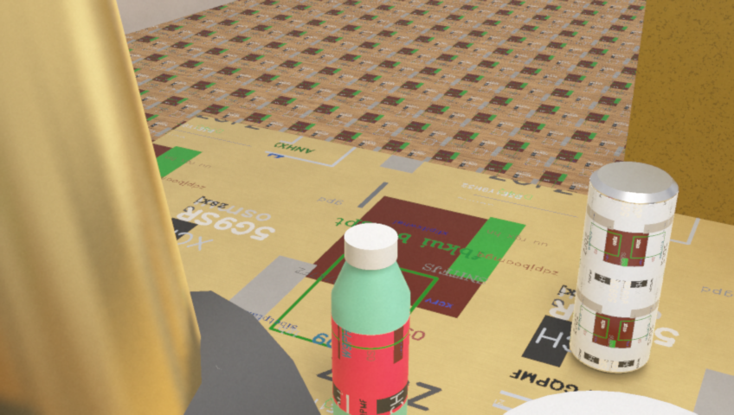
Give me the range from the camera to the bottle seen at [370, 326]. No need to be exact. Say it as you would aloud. fifty-four centimetres
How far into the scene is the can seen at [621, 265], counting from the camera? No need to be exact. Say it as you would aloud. fifty-nine centimetres
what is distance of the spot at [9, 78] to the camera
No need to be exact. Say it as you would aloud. twenty-eight centimetres
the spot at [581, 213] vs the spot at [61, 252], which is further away the spot at [581, 213]
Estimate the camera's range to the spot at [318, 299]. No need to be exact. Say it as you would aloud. seventy-two centimetres
